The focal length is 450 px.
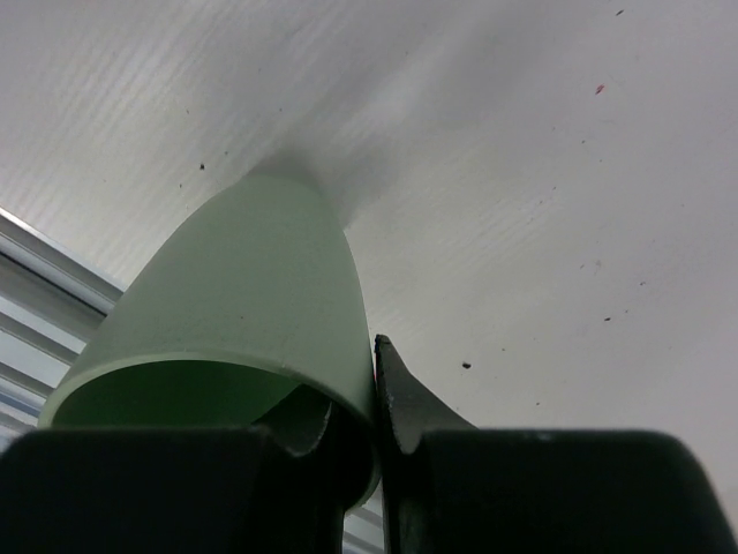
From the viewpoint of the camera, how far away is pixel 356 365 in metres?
0.102

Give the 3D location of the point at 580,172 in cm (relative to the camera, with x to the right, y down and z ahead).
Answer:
(9.3, -4.6, 19.5)

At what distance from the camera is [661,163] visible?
196 millimetres

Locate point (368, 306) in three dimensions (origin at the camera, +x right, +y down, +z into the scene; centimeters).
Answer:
(0.1, 1.4, 22.4)

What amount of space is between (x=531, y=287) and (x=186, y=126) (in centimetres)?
17.3

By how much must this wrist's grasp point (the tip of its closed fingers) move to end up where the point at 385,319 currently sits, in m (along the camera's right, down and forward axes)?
(0.011, 0.000, 0.080)

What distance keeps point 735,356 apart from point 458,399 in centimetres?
16.7

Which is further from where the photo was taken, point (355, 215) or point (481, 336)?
point (481, 336)

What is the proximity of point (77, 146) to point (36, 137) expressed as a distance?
0.015 m

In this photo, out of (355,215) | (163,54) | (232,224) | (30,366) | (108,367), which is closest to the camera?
(108,367)

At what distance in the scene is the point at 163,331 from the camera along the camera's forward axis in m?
0.085

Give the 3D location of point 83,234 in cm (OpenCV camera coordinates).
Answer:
(-12.3, -1.9, 19.3)

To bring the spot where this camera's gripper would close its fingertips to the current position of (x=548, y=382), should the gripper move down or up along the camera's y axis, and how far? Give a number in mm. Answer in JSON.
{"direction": "down", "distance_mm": 41}

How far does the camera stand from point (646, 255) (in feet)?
0.725

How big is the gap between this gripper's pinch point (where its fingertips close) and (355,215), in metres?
0.069

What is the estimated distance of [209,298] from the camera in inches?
3.65

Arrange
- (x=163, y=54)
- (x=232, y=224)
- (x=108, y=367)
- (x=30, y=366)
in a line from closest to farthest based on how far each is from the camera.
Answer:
(x=108, y=367)
(x=232, y=224)
(x=163, y=54)
(x=30, y=366)

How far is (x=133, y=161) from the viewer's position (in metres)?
0.178

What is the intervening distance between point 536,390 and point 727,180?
0.469 ft

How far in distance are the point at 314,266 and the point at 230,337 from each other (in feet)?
0.122

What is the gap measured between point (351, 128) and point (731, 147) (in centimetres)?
16.6

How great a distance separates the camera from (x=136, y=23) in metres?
0.153

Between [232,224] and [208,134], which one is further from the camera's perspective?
[208,134]

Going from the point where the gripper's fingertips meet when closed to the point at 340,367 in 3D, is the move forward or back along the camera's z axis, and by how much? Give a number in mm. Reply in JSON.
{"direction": "back", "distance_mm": 55}

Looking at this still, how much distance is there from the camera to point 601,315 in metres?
0.240

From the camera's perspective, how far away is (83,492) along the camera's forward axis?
0.103 ft

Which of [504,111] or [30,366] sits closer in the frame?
[504,111]
